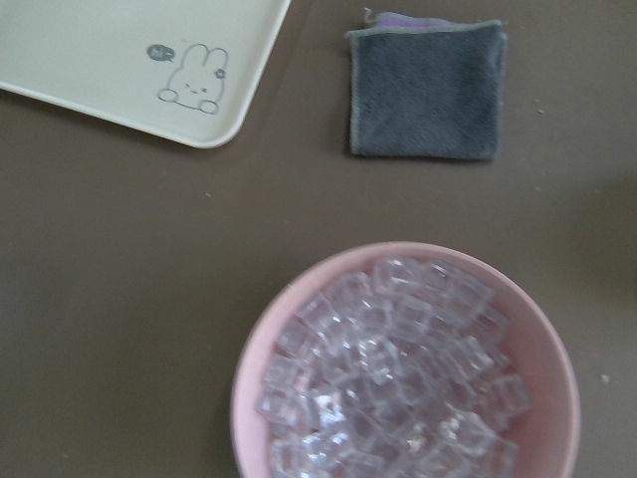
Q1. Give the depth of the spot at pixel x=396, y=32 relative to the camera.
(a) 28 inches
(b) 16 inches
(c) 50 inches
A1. b

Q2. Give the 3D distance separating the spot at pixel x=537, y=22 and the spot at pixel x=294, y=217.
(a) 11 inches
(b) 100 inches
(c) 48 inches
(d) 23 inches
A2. a

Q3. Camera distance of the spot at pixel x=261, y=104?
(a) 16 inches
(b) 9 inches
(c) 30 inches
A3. a

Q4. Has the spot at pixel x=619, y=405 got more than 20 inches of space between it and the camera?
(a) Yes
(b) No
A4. b

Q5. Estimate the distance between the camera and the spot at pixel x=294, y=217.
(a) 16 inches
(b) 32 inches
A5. a

